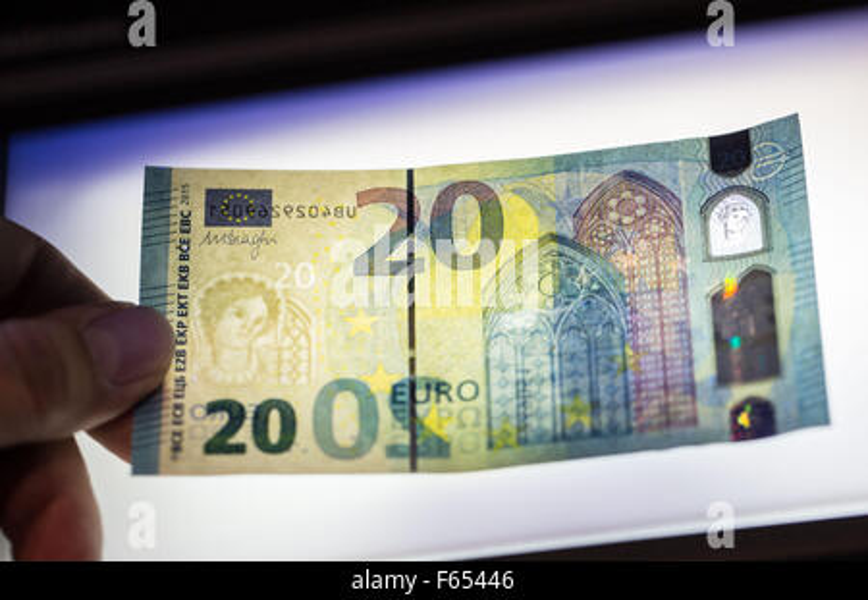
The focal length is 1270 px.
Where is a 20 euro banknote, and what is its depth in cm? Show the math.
Pixel: (481, 307)
Opposite edges: (174, 330), (811, 284)
Apparent span = sqrt((811 - 174)**2 + (330 - 284)**2) = 639 px
Real span ~ 12.5 cm
Depth = focal length * real span / apparent span = 1270 * 12.5 / 639 = 24.8 cm
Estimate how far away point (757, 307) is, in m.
0.243
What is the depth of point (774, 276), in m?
0.243
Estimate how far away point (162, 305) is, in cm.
24.9
